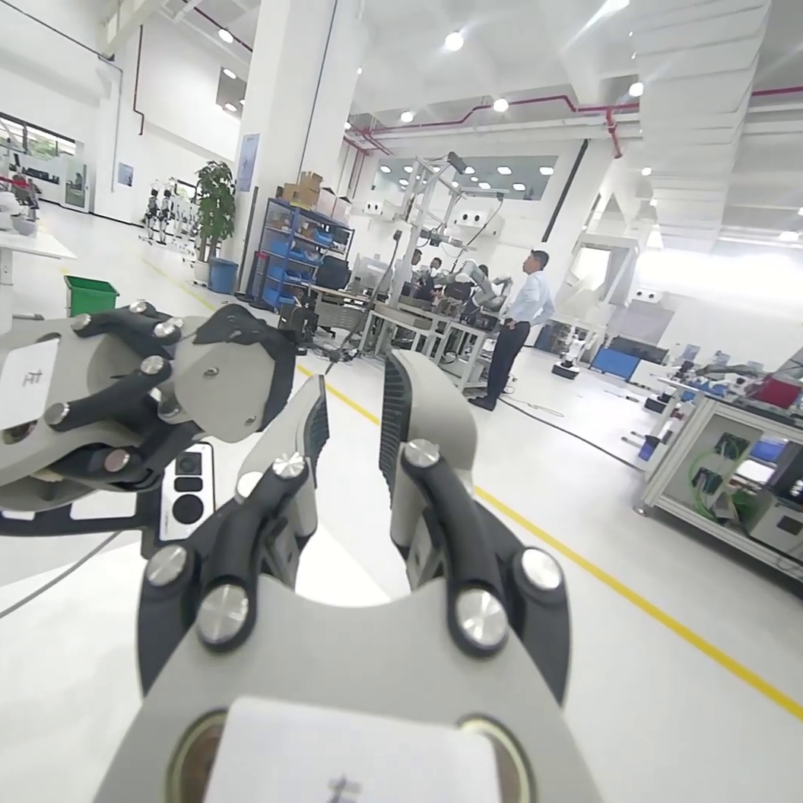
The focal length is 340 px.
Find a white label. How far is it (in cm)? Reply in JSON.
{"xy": [280, 751], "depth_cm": 4.3}
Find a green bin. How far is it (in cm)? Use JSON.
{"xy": [84, 293], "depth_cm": 205.8}
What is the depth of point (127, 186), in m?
6.11
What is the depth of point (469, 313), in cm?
400.6
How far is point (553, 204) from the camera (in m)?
5.89
